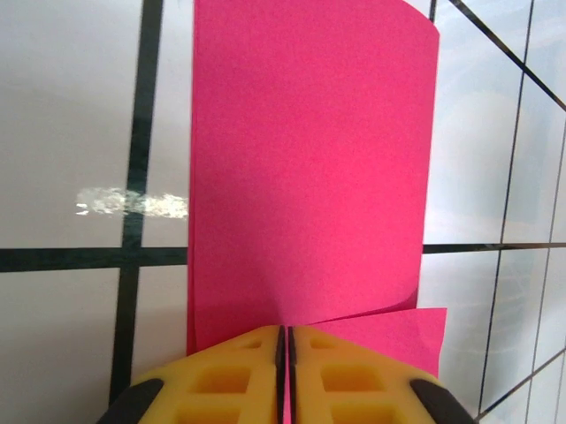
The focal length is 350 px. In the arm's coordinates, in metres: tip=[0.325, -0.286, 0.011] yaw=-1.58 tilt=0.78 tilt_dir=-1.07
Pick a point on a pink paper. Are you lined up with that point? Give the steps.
Pink paper: at (313, 92)
Where the gripper would land if lowered vertically: (279, 337)
Error right in the image ≈ 0.010 m
Error up in the image ≈ 0.067 m
Image right, in the arm's axes = (cos(yaw), sin(yaw)) = (cos(-1.58), sin(-1.58)) = (-0.009, -1.000)
Image up, in the arm's axes = (-sin(yaw), cos(yaw)) = (1.000, -0.009)
Move = error right × image right + error up × image up = 0.010 × (-0.009, -1.000) + 0.067 × (1.000, -0.009) = (0.067, -0.011) m
Target = tip + move = (0.325, -0.286) + (0.067, -0.011) = (0.392, -0.297) m
Length of the move = √(0.067² + (-0.011)²) = 0.068 m
Lined up (within 0.02 m)? 0.068 ≥ 0.02, so no
